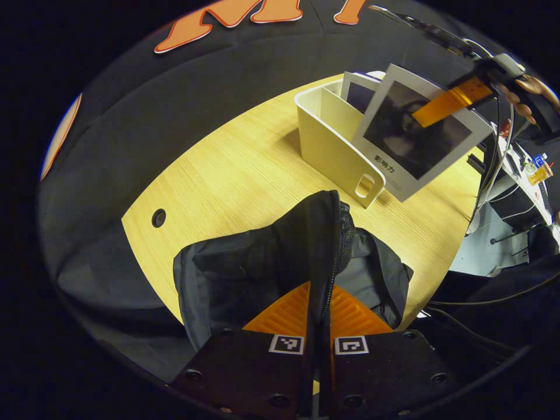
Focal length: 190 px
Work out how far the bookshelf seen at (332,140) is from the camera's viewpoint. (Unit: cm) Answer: 26.7 cm, roughly.
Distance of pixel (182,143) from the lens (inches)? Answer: About 16.5 in from the camera.
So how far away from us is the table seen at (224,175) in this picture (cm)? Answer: Roughly 41.4 cm from the viewpoint.
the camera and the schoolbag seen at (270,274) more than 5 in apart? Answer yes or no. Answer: yes
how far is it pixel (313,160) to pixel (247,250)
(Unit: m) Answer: It comes to 0.240 m.
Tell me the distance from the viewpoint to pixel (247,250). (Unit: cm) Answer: Estimated at 30.5 cm.
